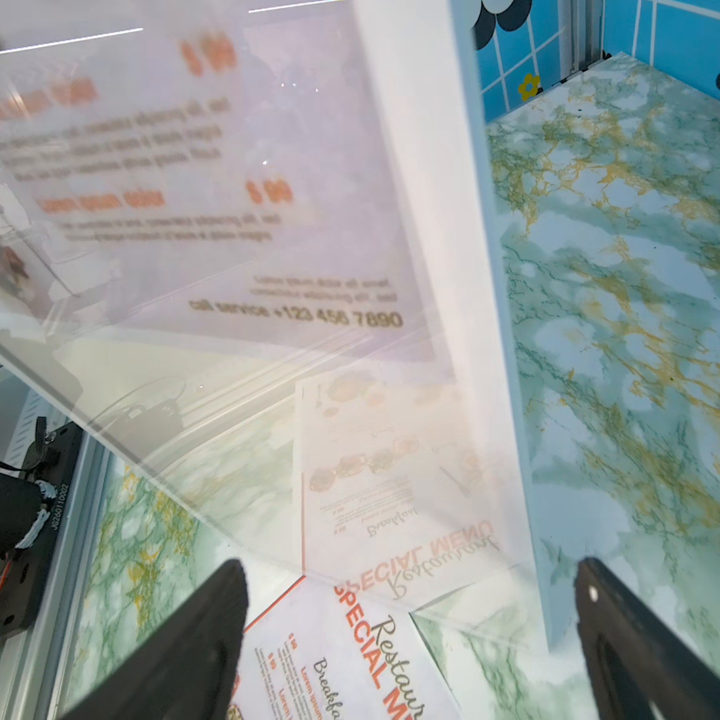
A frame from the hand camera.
> Looking at the image, is the paper near 335,656 situated on the gripper's left or right?
Left
> Would the hand remain short of the paper near 335,656 following a 20 cm forward move along its axis?
No
